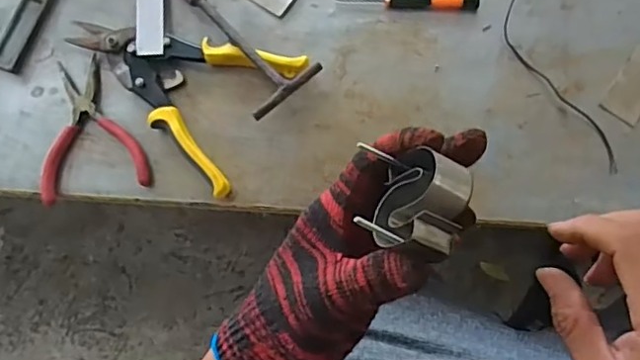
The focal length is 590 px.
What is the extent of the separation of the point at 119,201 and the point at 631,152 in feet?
1.637

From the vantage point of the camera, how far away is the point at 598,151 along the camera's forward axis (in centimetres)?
54.4

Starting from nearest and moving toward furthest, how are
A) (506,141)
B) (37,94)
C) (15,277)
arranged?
1. (506,141)
2. (37,94)
3. (15,277)

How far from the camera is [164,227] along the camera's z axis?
135.5 centimetres

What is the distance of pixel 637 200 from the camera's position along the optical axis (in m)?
0.525

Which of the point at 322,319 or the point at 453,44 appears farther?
the point at 453,44

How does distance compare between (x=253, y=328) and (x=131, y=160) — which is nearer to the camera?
(x=253, y=328)

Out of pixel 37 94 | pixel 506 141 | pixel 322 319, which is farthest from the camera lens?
pixel 37 94

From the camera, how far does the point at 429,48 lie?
584mm

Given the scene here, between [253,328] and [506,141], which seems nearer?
[253,328]

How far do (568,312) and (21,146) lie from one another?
54.6 centimetres

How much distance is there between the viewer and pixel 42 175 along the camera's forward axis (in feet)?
1.969

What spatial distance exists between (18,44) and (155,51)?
15.2cm

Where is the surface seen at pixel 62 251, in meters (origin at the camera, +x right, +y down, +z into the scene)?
(-0.566, 0.159, 1.371)

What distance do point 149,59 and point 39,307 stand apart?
3.165ft

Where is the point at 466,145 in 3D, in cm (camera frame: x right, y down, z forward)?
(8.1, -1.9, 31.5)

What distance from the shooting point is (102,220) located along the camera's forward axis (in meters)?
1.374

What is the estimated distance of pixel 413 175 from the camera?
0.297 meters

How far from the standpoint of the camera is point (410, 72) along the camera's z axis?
0.582 meters

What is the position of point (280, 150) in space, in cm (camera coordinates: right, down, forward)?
(-3.6, -2.9, 58.2)

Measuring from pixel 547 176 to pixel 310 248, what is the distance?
317mm

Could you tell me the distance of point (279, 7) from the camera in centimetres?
61.2
